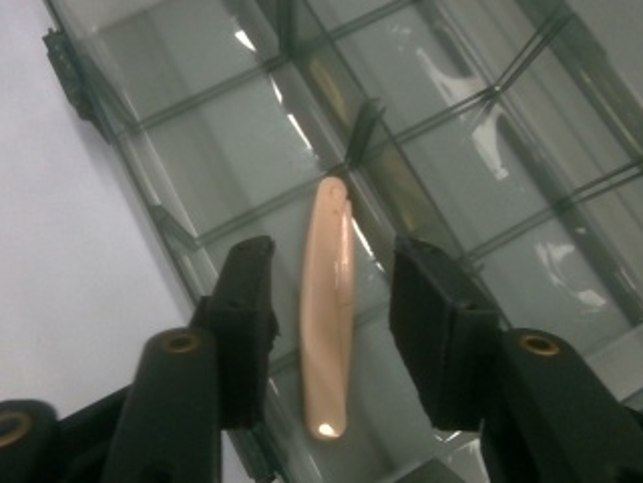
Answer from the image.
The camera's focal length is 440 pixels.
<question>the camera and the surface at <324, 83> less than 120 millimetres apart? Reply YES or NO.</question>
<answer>NO</answer>
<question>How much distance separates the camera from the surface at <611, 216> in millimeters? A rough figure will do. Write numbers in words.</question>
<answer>One hundred fifty-five millimetres</answer>
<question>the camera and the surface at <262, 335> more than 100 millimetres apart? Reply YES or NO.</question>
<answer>NO</answer>
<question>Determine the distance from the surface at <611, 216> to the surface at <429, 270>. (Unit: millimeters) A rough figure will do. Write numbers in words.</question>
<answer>One hundred six millimetres</answer>
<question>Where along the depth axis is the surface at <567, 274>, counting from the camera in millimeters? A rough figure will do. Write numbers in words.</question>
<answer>One hundred fifty-four millimetres</answer>
